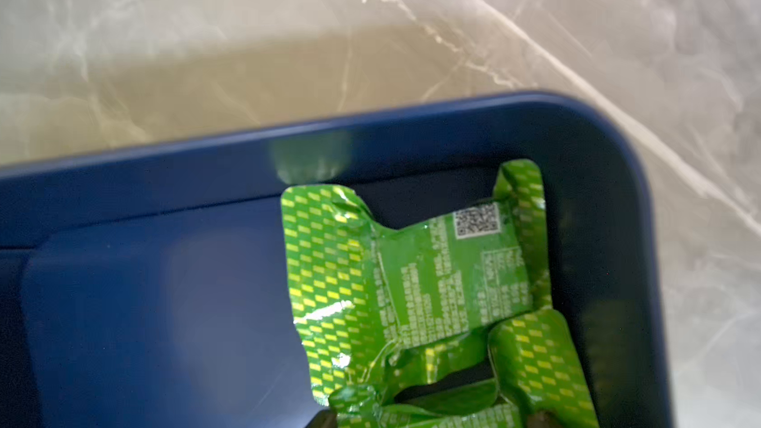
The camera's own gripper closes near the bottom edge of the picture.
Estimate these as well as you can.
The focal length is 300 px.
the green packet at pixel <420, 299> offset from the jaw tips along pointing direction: 1.1 cm
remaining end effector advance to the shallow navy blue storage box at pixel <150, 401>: 1.0 cm
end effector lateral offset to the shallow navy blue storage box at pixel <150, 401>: Left by 9.8 cm
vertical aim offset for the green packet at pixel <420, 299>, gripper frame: Up by 3.7 cm
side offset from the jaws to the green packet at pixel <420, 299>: Left by 0.2 cm
